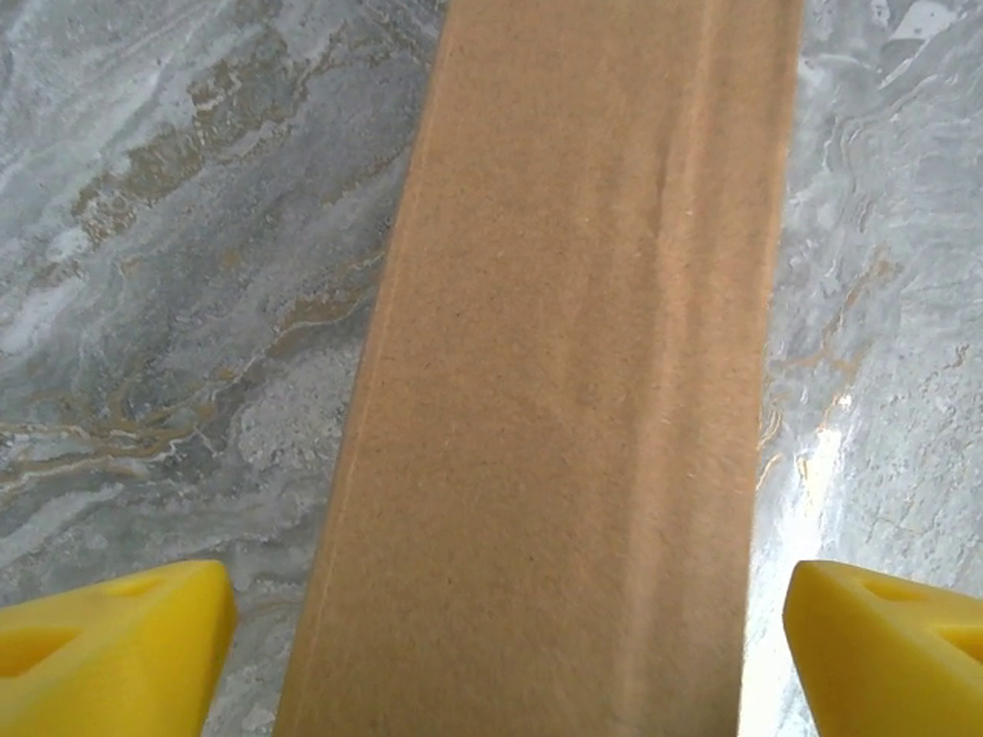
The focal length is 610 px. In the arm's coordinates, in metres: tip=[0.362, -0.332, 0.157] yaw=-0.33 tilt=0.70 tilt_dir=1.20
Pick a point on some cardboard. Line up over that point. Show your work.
Cardboard: at (530, 571)
Where the gripper would land: (507, 596)
Error right in the image ≈ 0.003 m
Error up in the image ≈ 0.004 m
Image right, in the arm's axes = (cos(yaw), sin(yaw)) = (cos(-0.33), sin(-0.33)) = (0.946, -0.324)
Image up, in the arm's axes = (-sin(yaw), cos(yaw)) = (0.324, 0.946)
Move = error right * image right + error up * image up = 0.003 * (0.946, -0.324) + 0.004 * (0.324, 0.946) = (0.004, 0.003) m
New position = tip + move = (0.362, -0.332) + (0.004, 0.003) = (0.366, -0.329) m
Length of the move = sqrt(0.004^2 + 0.003^2) = 0.005 m
Lined up before the move (within 0.02 m)? 0.005 < 0.02, so yes
